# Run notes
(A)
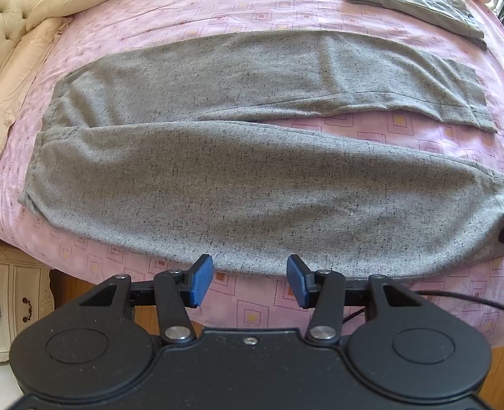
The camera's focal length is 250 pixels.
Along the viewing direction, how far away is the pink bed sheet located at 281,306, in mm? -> 246
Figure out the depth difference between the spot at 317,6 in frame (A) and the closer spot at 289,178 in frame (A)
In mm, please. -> 75
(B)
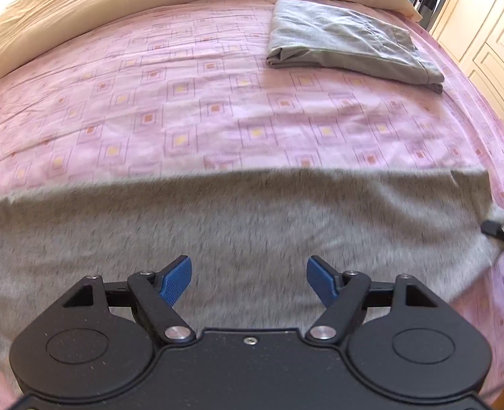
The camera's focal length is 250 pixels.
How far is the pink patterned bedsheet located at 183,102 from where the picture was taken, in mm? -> 269
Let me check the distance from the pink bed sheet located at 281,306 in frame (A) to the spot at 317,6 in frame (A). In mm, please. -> 490
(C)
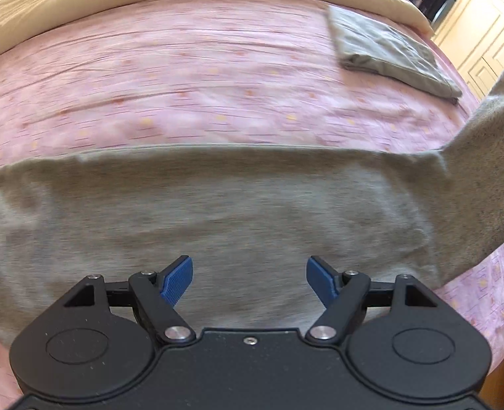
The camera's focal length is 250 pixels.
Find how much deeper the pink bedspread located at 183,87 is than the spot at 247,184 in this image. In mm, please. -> 42
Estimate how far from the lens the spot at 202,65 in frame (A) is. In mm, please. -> 330
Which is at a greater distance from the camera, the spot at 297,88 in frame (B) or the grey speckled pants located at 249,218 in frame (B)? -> spot at 297,88 in frame (B)
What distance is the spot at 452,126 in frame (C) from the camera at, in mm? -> 340
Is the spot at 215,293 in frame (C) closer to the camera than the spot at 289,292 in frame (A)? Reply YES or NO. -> YES
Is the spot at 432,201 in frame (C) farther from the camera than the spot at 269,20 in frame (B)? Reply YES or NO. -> NO
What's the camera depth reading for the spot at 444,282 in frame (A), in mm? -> 198
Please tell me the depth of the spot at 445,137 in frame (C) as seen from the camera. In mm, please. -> 319
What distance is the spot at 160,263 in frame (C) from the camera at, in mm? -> 193
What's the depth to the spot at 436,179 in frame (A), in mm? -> 215
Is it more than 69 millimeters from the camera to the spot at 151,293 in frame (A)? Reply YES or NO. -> YES
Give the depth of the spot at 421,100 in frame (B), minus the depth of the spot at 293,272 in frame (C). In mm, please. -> 94
